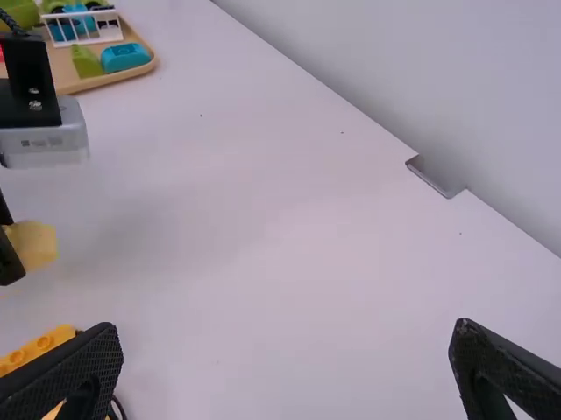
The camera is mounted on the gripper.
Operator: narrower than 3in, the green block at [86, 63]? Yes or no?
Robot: Yes.
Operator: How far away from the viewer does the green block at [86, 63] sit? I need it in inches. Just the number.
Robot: 17.5
